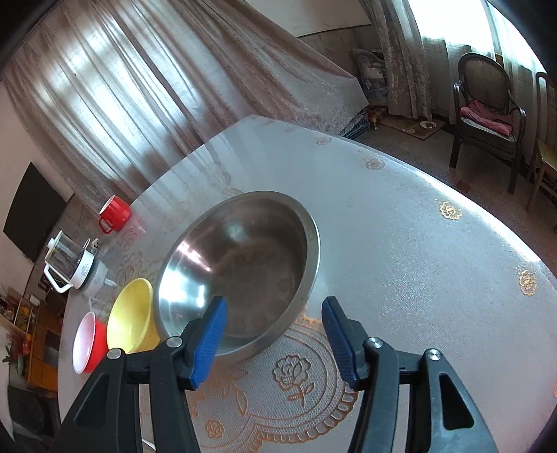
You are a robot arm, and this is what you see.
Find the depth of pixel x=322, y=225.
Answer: Approximately 0.230 m.
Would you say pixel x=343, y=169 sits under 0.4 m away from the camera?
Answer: yes
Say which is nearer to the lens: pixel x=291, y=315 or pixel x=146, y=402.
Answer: Pixel x=291, y=315 is nearer.
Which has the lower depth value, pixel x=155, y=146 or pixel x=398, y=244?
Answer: Pixel x=398, y=244 is nearer.
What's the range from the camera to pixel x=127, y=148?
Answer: The camera is 1.251 m from pixel x=127, y=148.
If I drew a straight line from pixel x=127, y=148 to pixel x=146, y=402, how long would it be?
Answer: roughly 1.717 m
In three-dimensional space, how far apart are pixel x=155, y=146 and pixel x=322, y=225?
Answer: Close to 1.651 m.
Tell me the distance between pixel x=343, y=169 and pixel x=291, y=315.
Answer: About 0.223 m apart.
